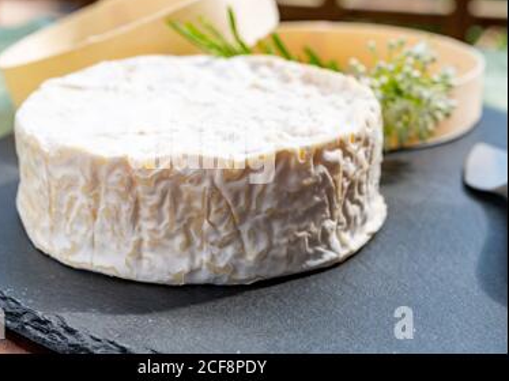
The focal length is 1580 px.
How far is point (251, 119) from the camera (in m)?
0.49
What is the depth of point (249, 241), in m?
0.46
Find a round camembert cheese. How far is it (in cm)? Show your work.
Pixel: (200, 168)
Edge pixels: (21, 170), (380, 165)
Apparent span = sqrt((380 - 21)^2 + (170 - 165)^2) = 359 px
True span: about 10.8 cm
Distance = focal length * true span / apparent span = 1580 * 10.8 / 359 = 47.5 cm
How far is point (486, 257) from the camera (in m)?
0.48
